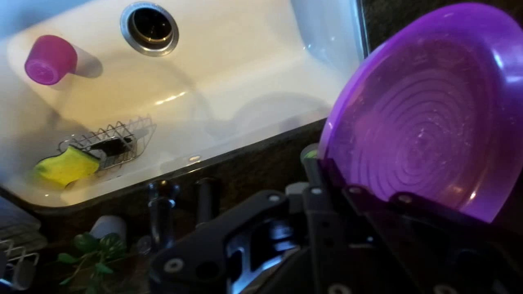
**Question:** So how far away from us is the purple cup near column 51, row 60 in this picture? Answer in a sentence.
**Answer:** It's roughly 0.563 m from the lens.

**Question:** What's the physical length of the yellow sponge? Tell me briefly.
**Answer:** Somewhere around 0.113 m.

**Question:** How far from the camera would you say the yellow sponge is? Tell me briefly.
**Answer:** Maybe 0.613 m.

**Question:** I'd like to know the distance between the yellow sponge near column 73, row 165 and the purple cup near column 51, row 60. Tell me briefly.
**Answer:** Best guess: 0.207 m.

